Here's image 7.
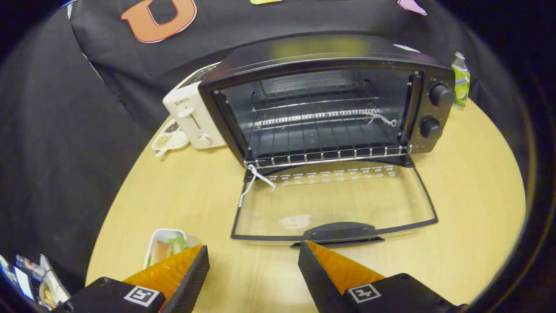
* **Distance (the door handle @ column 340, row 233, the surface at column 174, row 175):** 13.5 in
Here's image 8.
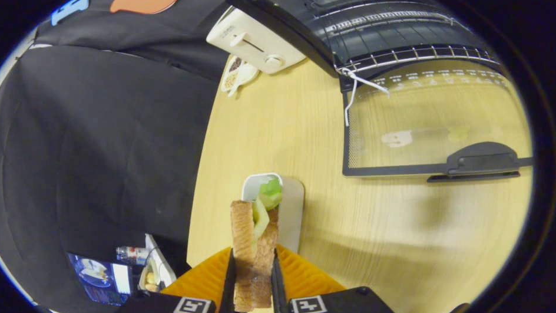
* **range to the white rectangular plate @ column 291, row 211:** 8.2 in
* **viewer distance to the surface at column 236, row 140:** 14.9 in
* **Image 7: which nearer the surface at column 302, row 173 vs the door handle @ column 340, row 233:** the door handle @ column 340, row 233
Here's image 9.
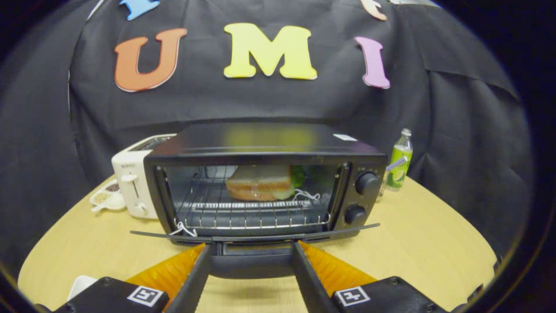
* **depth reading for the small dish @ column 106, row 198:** 12.6 in
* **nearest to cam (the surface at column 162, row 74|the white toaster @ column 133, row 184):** the white toaster @ column 133, row 184
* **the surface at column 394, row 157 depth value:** 18.8 in
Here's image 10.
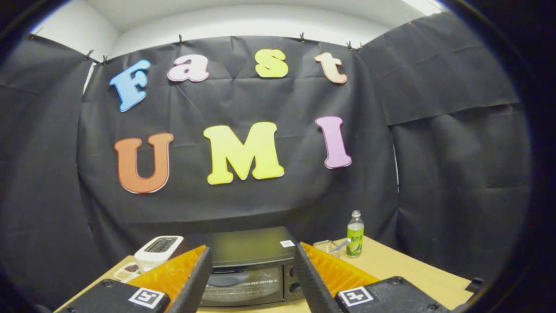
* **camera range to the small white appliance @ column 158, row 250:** 16.2 in
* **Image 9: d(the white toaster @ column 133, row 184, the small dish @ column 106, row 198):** 6.4 in
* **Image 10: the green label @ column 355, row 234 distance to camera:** 21.9 in
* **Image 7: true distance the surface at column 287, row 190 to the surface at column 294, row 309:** 7.6 in
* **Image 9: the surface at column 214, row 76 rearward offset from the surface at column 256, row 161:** 15.2 in
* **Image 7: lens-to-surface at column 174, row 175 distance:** 14.4 in
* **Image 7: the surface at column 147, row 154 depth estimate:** 18.1 in
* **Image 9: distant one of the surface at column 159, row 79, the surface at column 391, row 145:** the surface at column 391, row 145
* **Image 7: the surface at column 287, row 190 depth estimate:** 11.1 in
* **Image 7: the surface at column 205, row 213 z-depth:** 11.0 in
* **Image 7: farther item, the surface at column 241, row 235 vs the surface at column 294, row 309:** the surface at column 241, row 235
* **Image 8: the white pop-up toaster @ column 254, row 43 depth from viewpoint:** 9.8 in
